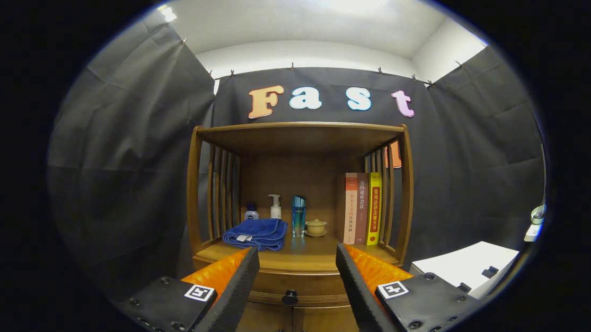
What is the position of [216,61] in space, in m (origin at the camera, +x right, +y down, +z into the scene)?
(-1.000, -1.570, 1.655)

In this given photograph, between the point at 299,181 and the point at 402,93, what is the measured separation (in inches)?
61.21

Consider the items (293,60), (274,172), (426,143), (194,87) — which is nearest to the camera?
(274,172)

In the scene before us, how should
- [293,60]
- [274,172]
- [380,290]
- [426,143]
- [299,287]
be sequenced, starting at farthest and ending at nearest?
[293,60] > [426,143] > [274,172] > [299,287] > [380,290]

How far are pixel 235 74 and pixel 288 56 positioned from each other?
65.2 cm

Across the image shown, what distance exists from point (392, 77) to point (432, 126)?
76.6 cm

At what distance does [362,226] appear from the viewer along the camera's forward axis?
0.544 m

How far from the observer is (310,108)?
134.6cm

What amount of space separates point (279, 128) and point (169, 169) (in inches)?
30.76

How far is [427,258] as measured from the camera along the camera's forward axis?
3.143 feet

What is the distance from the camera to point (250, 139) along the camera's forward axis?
0.531 meters

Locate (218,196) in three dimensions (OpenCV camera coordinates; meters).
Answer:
(-0.273, 0.117, 0.561)

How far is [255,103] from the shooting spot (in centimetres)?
138.3

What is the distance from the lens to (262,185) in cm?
77.1

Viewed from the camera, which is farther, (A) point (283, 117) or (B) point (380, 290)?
(A) point (283, 117)

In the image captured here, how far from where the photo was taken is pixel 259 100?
4.561ft

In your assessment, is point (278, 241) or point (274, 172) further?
point (274, 172)

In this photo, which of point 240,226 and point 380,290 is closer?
point 380,290

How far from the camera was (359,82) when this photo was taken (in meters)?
1.438

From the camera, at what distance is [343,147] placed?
627 mm

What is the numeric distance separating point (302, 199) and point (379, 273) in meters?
0.617

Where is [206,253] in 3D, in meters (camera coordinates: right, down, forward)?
(-0.266, 0.289, 0.401)

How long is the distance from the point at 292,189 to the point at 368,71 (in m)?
1.712
